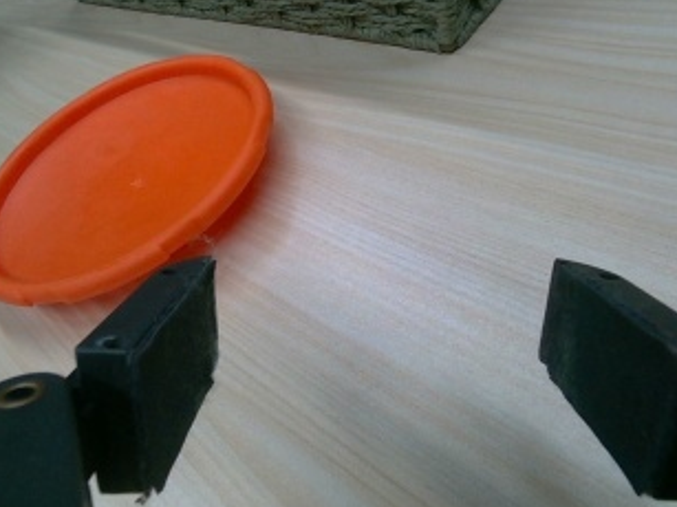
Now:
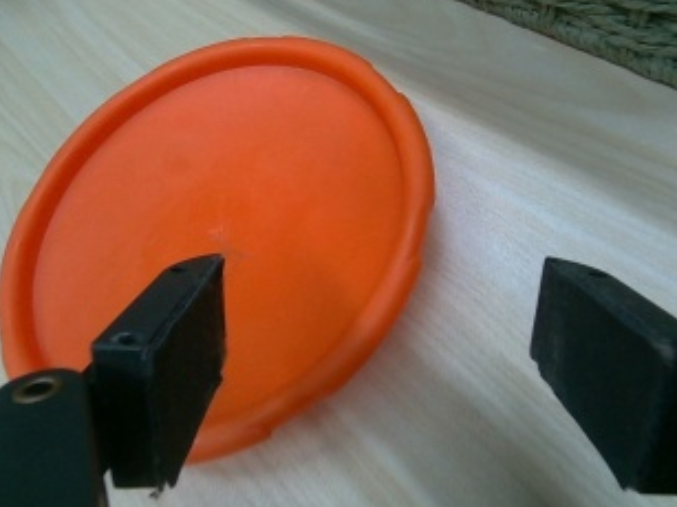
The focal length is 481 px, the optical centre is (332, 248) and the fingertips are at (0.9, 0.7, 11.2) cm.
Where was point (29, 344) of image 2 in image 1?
out of view
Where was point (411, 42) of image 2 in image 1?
[269, 58]
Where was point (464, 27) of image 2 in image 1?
[304, 46]
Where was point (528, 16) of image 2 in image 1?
[339, 29]
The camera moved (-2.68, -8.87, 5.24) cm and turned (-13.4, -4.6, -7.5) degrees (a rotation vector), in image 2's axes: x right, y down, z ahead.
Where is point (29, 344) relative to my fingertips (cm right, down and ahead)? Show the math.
In image 1: out of view, so can't triangulate
Estimated depth ≈ 15.2 cm
Right of the camera = (x − centre x) × depth / focal length = (29 − 332) × 15.2 / 481 = -9.6 cm
Down from the camera = (y − centre y) × depth / focal length = (344 − 248) × 15.2 / 481 = 3.0 cm
Offset = (right, down, depth) − fingertips = (-9.6, 3.0, 15.2) − (0.9, 0.7, 11.2) = (-10.5, 2.3, 4.0) cm
Between the fingers? no
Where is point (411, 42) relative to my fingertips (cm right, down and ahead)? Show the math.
In image 1: (269, 58)
Lens distortion: small
Corrected for the turn = (269, 58) rotated by (13.4, 4.6, 7.5) degrees = (339, -92)
Shift in y = -92 − 42 = -134 px
Pixels from centre = -92 − 248 = -340 px
Depth = (focal length × move down − pixels from centre × move ahead) / shift = (481 × (-8.87) − (-340) × 5.24) / (-134) = (-4266.47 − (-1781.6)) / (-134) = -2484.87 / (-134) = 18.5 cm
Right of the camera = (x − centre x) × depth / focal length = (411 − 332) × 18.5 / 481 = 3.0 cm
Down from the camera = (y − centre y) × depth / focal length = (42 − 248) × 18.5 / 481 = -7.9 cm
Offset = (right, down, depth) − fingertips = (3.0, -7.9, 18.5) − (0.9, 0.7, 11.2) = (2.1, -8.6, 7.3) cm
Between the fingers? no
